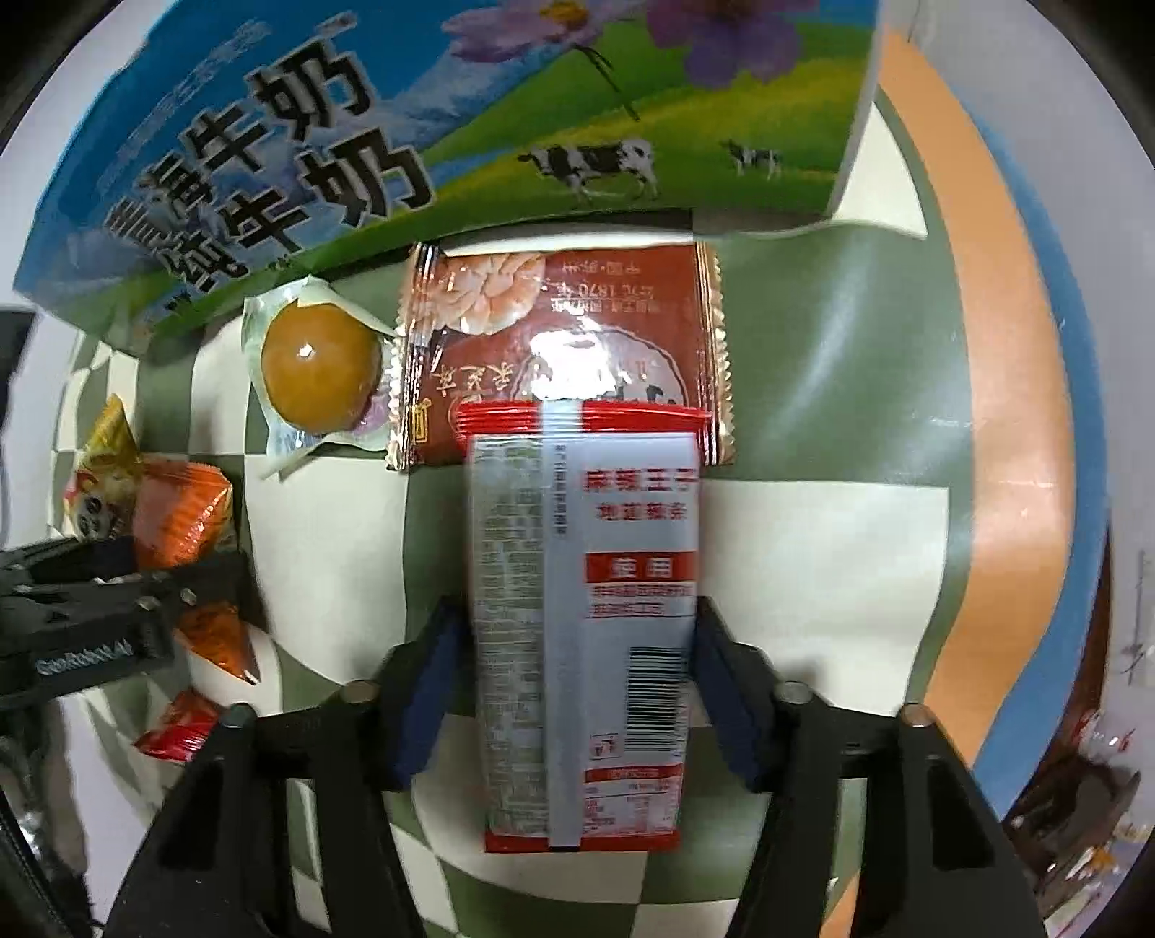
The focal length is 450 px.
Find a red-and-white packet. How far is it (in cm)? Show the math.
Position in the image: (583, 493)
Opposite edges: (473, 627), (693, 625)
Size in the image = √((693 − 473)² + (627 − 625)²) = 220 px
Actual size ≈ 5.3 cm
Depth = focal length × actual size ÷ size in the image = 450 × 5.3 ÷ 220 = 10.8 cm
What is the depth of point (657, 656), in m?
0.100
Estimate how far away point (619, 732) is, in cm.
10.0
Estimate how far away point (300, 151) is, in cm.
6.9
